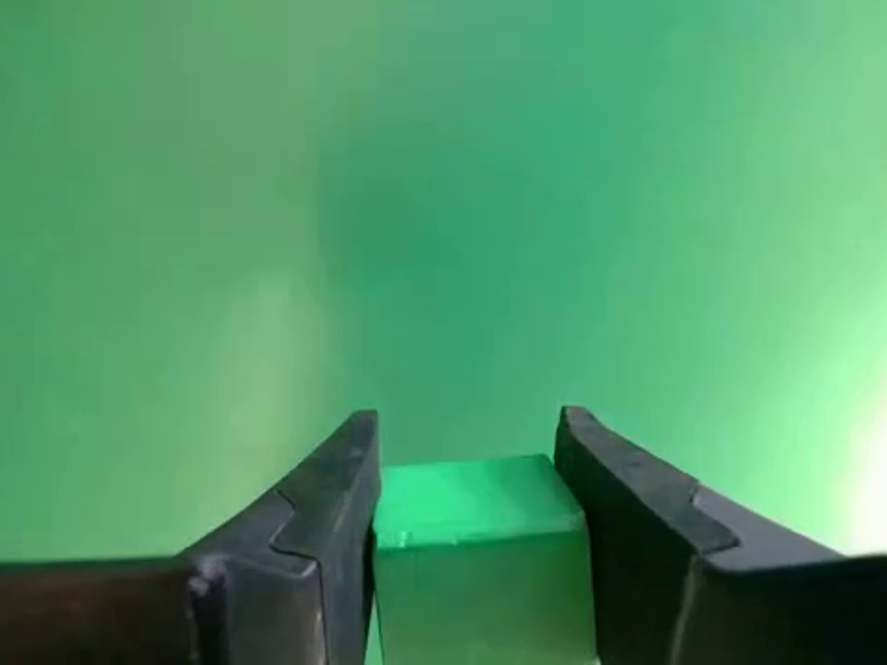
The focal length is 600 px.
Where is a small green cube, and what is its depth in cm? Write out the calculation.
Pixel: (477, 536)
Edge pixels: (376, 559), (588, 559)
Size in pixels = 588 - 376 = 212 px
Actual size ≈ 2.8 cm
Depth = focal length * actual size / size in pixels = 600 * 2.8 / 212 = 7.9 cm
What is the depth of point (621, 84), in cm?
18.6
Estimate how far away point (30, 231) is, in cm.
17.7
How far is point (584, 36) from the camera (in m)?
0.18
